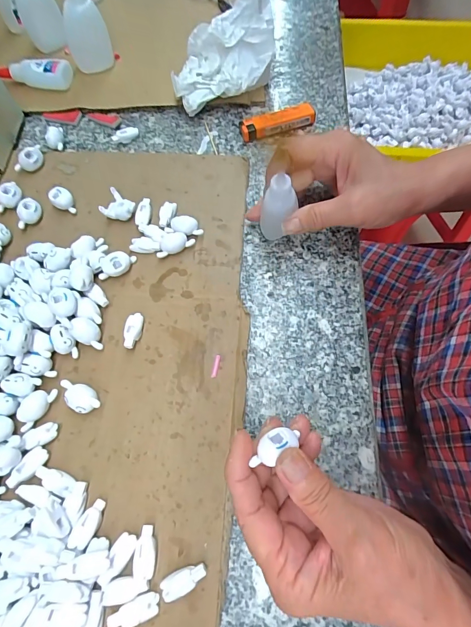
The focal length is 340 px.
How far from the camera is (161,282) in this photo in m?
0.302

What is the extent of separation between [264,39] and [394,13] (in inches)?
80.44

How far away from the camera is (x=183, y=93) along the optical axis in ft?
1.230

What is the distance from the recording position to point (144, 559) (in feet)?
0.680

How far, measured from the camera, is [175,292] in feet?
0.975

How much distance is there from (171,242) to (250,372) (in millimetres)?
135

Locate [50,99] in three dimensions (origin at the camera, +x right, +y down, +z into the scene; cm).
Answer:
(-22.1, -25.6, 43.3)

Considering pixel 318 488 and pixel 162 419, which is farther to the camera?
pixel 162 419

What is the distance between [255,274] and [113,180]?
175 mm

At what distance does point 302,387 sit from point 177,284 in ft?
0.447

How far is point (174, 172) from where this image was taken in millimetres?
355

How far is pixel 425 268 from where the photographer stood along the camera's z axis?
15.83 inches

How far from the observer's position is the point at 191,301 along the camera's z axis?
29.2cm

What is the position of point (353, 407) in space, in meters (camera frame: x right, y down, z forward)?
(0.088, 0.071, 0.250)

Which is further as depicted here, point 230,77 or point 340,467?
point 230,77

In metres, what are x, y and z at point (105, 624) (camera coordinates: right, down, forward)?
(-0.077, 0.184, 0.199)

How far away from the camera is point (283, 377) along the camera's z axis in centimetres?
26.3

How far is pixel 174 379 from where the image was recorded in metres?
0.264

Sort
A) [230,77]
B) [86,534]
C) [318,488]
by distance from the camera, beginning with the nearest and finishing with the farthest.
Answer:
[318,488] → [86,534] → [230,77]

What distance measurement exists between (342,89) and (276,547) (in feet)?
1.501

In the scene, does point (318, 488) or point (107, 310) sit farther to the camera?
point (107, 310)

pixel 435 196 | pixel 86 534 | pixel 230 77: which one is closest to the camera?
pixel 86 534

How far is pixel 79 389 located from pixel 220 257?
15.6cm
